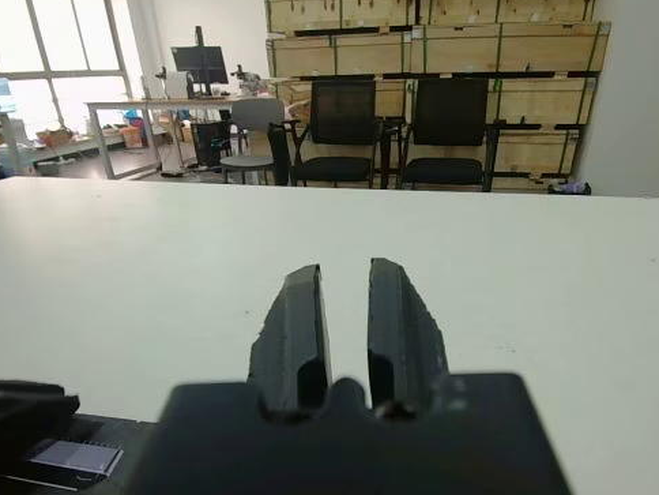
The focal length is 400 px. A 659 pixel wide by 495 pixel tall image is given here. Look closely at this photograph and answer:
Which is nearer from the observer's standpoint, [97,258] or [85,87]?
[97,258]

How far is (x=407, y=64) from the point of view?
2.617 m

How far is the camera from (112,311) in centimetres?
33.8

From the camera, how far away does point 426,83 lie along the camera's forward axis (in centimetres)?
251.2

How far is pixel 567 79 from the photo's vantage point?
2.346 meters

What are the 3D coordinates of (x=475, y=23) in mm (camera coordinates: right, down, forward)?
(850, -1288, 2422)

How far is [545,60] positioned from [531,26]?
7.83 inches

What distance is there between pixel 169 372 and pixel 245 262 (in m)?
0.171

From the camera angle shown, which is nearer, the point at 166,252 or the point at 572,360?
the point at 572,360

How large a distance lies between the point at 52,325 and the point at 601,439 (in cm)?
37.7

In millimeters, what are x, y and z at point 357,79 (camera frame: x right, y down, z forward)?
(178, -1035, 2623)

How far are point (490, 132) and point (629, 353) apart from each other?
247.8 centimetres

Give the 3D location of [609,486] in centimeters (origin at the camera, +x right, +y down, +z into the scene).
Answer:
(12.5, 10.6, 16.3)

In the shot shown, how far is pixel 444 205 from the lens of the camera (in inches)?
22.21

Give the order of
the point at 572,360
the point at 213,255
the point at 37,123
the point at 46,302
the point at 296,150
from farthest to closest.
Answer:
the point at 37,123, the point at 296,150, the point at 213,255, the point at 46,302, the point at 572,360

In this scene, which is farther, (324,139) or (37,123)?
(37,123)

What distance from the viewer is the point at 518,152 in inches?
99.62

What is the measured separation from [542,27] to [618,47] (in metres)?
0.419

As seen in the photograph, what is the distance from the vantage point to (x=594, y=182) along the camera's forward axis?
2.418 metres

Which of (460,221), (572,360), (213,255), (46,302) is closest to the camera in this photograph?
(572,360)

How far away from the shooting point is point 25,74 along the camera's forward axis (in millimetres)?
3970

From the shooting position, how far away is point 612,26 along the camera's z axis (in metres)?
2.207

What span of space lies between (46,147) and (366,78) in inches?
123.28
